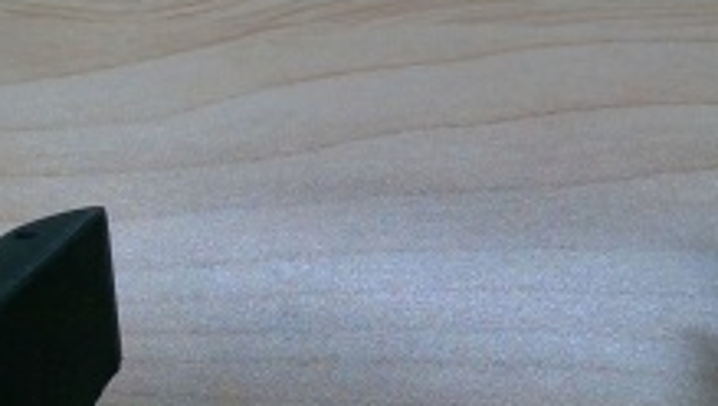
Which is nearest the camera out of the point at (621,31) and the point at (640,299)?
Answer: the point at (640,299)
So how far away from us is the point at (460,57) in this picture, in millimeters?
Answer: approximately 157mm
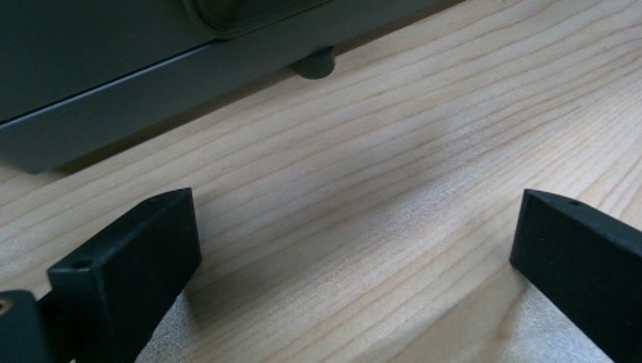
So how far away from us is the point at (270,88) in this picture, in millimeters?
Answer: approximately 165mm
